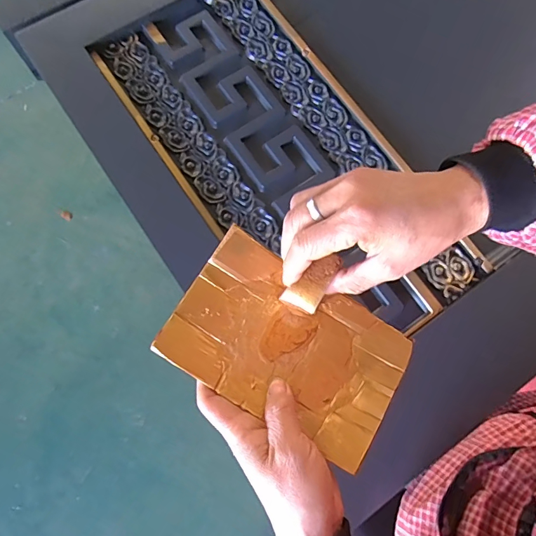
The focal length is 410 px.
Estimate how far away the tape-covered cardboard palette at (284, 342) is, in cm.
29.9
